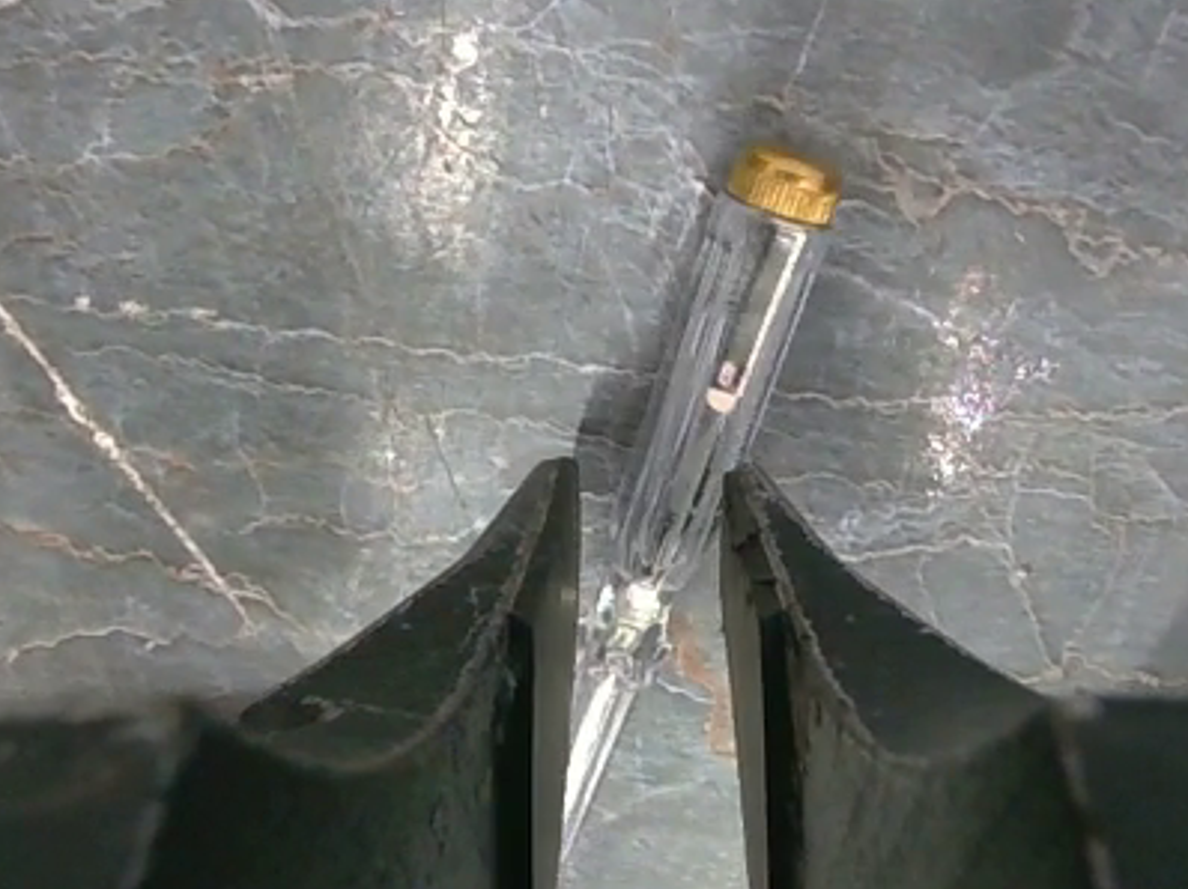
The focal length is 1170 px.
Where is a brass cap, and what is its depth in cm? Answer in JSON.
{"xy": [777, 183], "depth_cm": 14.3}
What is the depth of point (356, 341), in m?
0.157
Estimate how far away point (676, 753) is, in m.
0.170
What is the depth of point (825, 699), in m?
0.077
